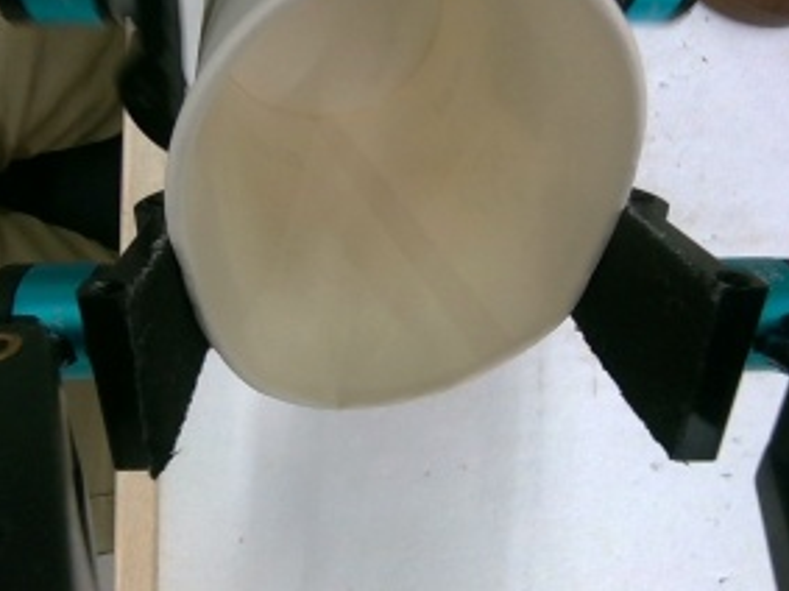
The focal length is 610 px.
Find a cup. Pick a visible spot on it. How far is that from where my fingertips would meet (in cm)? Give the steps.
Where the fingertips would meet: pixel (392, 291), depth ≈ 11.2 cm
Cup: pixel (405, 151), depth ≈ 13.3 cm
Forward = object depth - fingertip depth = 13.3 - 11.2 = 2.1 cm
Right of the fingertips ≈ 0.4 cm
Down from the fingertips ≈ -2.9 cm
Total distance = sqrt(forward^2 + right^2 + down^2) = sqrt(2.1^2 + 0.4^2 + (-2.9)^2) = 3.6 cm
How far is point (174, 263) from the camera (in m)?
0.084
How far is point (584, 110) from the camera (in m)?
0.090
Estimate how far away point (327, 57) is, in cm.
13.7
